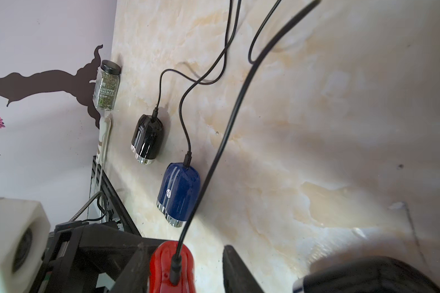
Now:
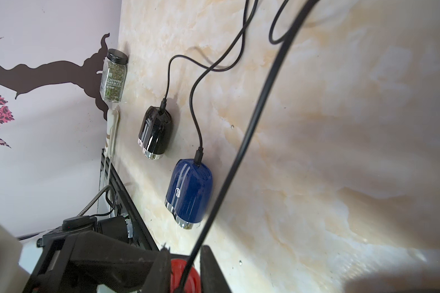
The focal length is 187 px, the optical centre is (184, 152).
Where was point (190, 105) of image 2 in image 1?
[179, 113]
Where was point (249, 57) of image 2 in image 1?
[230, 73]
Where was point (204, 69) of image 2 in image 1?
[192, 82]
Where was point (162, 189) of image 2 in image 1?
[153, 192]
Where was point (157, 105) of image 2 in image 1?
[150, 113]
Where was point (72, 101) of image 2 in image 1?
[64, 108]
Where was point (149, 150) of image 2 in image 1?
[142, 155]
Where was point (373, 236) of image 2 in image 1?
[328, 220]
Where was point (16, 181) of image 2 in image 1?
[4, 188]
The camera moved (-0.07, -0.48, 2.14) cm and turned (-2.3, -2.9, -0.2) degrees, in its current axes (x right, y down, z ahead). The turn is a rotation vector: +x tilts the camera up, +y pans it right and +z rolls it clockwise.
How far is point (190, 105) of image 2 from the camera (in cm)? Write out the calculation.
Match in image 1: (179, 113)
Lens distortion: small
Without the rotation = (179, 113) rotated by (2.3, 2.9, 0.2) degrees = (189, 105)
Parallax in x = 189 - 190 = -1 px, too small to triangulate
Estimated depth ≈ 24.0 cm
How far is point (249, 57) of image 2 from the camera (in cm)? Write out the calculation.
Match in image 1: (230, 73)
Lens distortion: small, but non-square pixels can throw off triangulation
Estimated depth ≈ 17.2 cm
